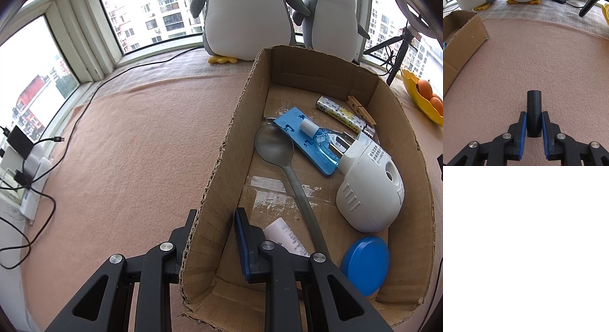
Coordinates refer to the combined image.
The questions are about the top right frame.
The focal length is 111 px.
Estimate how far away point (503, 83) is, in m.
0.17
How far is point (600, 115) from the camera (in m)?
0.14
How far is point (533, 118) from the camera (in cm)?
11.6
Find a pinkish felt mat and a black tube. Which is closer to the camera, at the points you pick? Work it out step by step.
Pinkish felt mat: pixel (569, 73), depth ≈ 16.7 cm
Black tube: pixel (533, 110), depth ≈ 11.9 cm
Depths: 11.9 < 16.7
Answer: black tube
